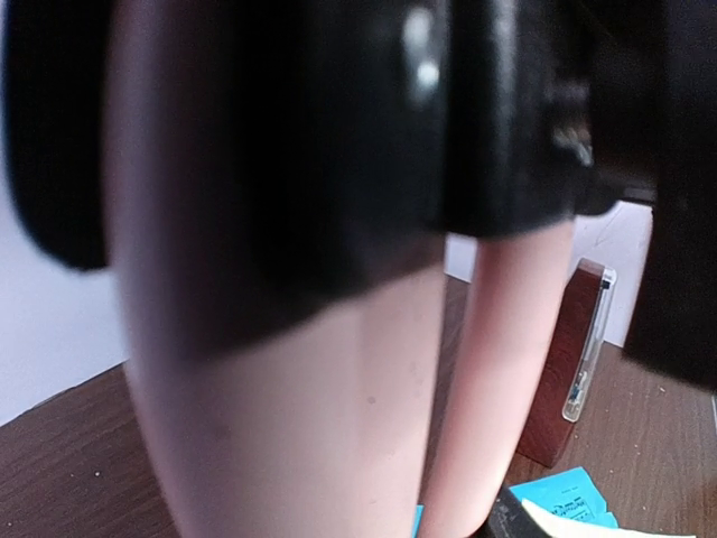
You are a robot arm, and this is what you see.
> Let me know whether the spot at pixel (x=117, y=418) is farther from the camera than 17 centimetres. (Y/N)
Y
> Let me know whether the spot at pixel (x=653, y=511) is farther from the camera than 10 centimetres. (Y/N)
Y
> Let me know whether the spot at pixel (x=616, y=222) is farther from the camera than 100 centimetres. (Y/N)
N
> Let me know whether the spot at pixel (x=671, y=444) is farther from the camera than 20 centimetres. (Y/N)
Y
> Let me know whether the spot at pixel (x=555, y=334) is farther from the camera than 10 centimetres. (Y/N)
Y
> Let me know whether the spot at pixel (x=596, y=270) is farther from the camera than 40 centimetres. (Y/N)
N
